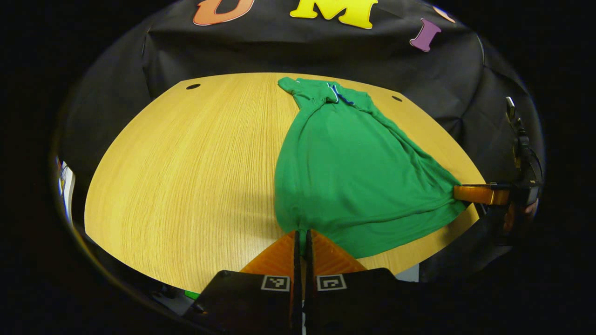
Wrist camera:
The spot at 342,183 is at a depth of 187 mm.
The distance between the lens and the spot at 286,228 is 146 mm.
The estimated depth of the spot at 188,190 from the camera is 164 mm.
